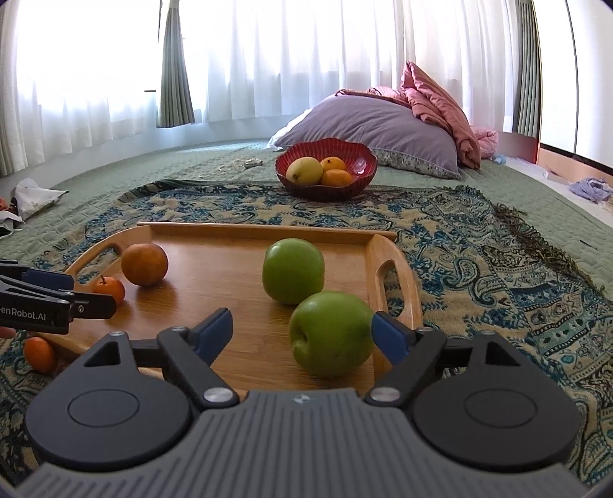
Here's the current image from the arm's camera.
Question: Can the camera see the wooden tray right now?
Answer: Yep.

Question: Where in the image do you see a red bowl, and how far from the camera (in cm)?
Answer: (326, 169), 59.1 cm

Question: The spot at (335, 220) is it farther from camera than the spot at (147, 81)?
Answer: Nope.

